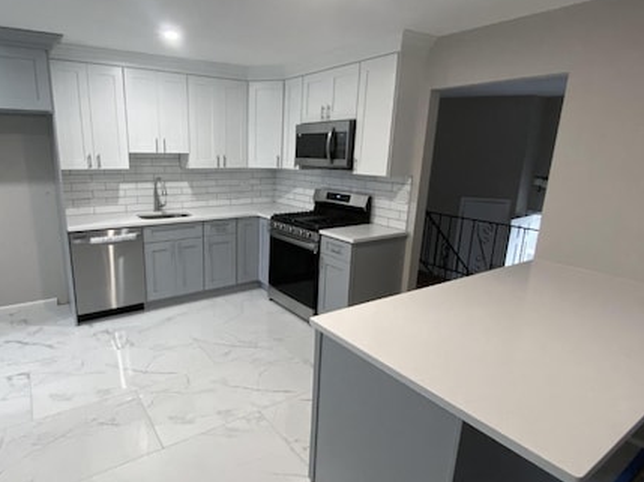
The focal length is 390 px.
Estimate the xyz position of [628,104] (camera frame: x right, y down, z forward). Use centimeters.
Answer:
(165, -76, 247)

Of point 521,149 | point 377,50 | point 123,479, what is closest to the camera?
point 123,479

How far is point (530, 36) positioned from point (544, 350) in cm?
219

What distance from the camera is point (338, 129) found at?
3.56 meters

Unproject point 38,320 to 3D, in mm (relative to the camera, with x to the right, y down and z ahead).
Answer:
(-2669, 748, 3268)

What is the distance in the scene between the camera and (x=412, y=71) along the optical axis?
3237mm

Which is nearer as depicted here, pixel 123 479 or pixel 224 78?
pixel 123 479

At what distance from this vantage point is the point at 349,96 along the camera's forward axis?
3.52 metres

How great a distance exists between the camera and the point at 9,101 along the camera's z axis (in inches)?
106

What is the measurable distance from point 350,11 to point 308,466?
2.64 metres

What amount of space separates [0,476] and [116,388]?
80cm

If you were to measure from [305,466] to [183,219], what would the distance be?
8.05 feet

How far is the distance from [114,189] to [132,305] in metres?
1.20

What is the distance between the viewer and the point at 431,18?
2752 millimetres

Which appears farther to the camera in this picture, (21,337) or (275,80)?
(275,80)

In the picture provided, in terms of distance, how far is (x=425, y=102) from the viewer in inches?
133

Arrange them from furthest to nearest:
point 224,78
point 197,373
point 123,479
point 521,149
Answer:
point 521,149, point 224,78, point 197,373, point 123,479

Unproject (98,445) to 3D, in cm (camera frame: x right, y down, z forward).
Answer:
(-124, 112, 197)

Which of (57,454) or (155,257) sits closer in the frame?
(57,454)

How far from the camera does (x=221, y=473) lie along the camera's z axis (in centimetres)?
191

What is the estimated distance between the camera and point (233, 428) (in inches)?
87.5

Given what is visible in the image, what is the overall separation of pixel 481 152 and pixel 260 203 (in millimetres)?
3887

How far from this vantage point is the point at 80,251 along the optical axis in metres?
3.08
